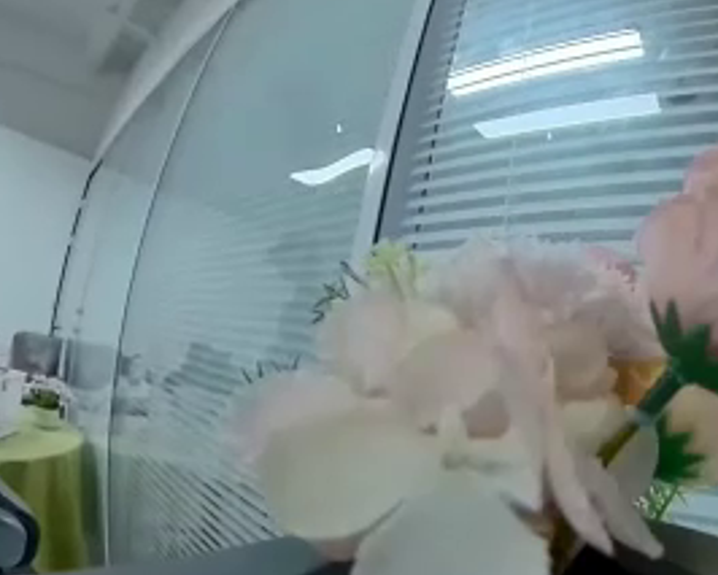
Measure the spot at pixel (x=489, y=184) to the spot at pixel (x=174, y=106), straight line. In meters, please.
They're about 1.62 meters apart.

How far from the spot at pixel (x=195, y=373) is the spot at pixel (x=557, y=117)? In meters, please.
approx 0.76 meters

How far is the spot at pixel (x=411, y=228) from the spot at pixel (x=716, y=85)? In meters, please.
Looks like 0.36 meters.

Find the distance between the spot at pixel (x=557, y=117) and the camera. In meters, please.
About 0.37 meters.

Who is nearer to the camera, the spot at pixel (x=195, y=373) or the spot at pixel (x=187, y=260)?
The spot at pixel (x=195, y=373) is closer.

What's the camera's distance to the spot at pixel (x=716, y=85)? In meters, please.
Close to 0.25 meters.

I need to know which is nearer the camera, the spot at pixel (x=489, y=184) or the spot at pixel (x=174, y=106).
The spot at pixel (x=489, y=184) is nearer the lens.

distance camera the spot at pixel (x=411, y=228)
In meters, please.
Roughly 0.48 meters from the viewpoint.

